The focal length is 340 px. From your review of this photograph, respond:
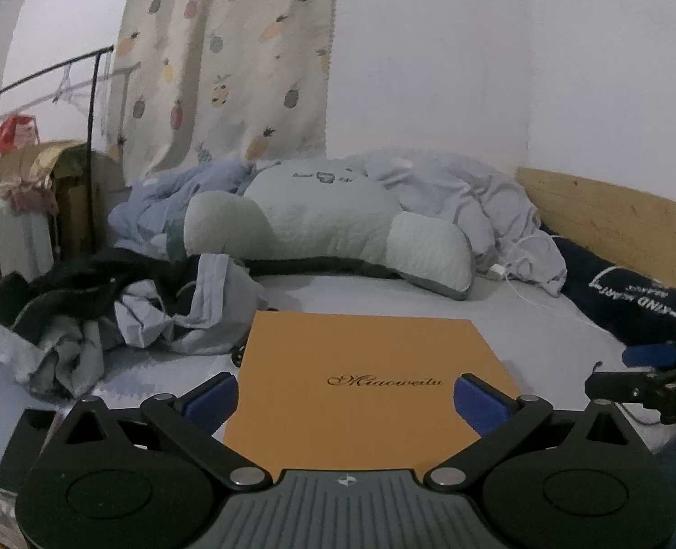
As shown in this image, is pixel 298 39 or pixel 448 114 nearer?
pixel 298 39

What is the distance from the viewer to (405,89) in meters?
1.35

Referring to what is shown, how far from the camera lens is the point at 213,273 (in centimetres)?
52.8

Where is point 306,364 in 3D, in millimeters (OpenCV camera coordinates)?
(-31, 87, 321)

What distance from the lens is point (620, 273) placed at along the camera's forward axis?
73.9cm

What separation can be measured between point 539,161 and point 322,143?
41.36 inches

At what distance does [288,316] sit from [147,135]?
136.4 centimetres

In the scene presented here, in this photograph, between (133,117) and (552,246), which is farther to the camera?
(133,117)

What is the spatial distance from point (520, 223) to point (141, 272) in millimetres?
1187

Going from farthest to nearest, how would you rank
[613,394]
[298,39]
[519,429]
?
1. [298,39]
2. [613,394]
3. [519,429]

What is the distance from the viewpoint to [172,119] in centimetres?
123.3

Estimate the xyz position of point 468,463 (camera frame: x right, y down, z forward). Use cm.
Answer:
(2.8, 4.0, 6.0)

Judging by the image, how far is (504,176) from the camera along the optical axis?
1.32 metres

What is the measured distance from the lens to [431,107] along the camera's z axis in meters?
1.38

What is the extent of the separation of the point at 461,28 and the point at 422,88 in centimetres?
42.1

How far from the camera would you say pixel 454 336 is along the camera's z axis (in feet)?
1.28

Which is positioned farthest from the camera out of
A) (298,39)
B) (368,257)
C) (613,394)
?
(298,39)

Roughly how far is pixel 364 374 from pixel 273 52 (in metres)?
1.45

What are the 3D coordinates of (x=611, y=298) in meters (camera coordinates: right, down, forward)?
(0.722, 0.051, 0.680)

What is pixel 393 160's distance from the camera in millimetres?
1249

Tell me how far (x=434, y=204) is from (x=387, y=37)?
0.88m

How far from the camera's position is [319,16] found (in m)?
1.20

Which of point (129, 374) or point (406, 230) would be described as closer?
point (129, 374)
